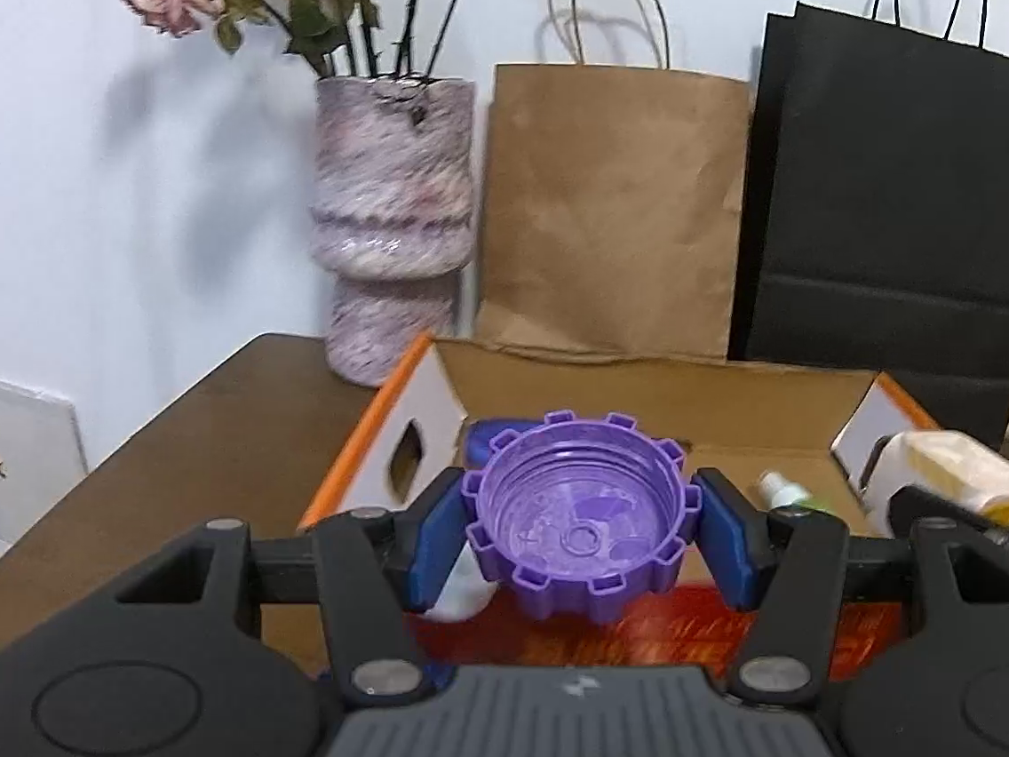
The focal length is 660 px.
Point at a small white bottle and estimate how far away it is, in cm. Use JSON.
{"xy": [782, 490], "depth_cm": 37.4}
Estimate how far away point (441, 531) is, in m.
0.125
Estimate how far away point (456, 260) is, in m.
0.493
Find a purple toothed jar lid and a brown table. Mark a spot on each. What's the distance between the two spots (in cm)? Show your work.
Purple toothed jar lid: at (582, 519), depth ~ 14.6 cm
Brown table: at (169, 466), depth ~ 36.2 cm
Difference in the image plane ~ 27.3 cm
Depth difference = 36.2 - 14.6 = 21.6 cm
Total distance = sqrt(difference in the image plane**2 + depth difference**2) = sqrt(27.3**2 + 21.6**2) = 34.8 cm
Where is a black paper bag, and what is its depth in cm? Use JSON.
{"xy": [899, 207], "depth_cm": 44.5}
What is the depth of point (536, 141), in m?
0.509
